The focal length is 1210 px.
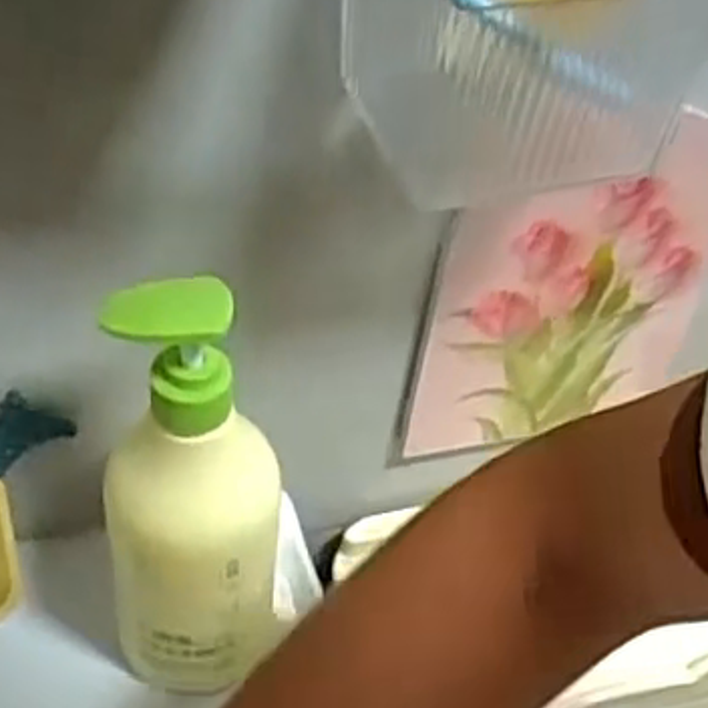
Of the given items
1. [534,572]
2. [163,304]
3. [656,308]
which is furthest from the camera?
[656,308]

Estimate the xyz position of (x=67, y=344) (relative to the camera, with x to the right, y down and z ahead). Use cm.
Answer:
(-12.1, -0.4, 50.7)

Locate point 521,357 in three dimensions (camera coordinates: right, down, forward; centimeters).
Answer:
(8.3, 0.1, 60.4)

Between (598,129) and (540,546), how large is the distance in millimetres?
155

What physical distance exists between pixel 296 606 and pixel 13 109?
0.29 meters

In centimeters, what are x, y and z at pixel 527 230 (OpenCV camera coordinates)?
(7.7, -5.5, 53.9)

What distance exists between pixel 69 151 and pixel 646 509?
0.24 meters

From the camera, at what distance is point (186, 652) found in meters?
0.52

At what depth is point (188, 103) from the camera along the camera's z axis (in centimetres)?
45.0

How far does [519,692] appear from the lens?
382 mm

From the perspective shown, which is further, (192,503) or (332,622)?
(192,503)

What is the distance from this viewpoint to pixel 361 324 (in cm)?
56.1

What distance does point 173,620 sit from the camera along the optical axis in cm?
50.6

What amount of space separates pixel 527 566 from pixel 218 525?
0.466 feet

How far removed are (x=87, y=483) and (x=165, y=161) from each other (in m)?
0.17

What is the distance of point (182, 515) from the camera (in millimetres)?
465

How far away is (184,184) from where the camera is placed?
46.4 centimetres

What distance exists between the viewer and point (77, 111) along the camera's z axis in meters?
0.44

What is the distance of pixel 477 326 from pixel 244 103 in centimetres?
17.5

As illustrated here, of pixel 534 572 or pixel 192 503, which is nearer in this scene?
pixel 534 572

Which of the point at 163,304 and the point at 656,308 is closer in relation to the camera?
the point at 163,304

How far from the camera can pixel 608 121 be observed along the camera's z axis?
43.2cm

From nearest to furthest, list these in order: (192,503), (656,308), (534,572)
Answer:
(534,572) → (192,503) → (656,308)
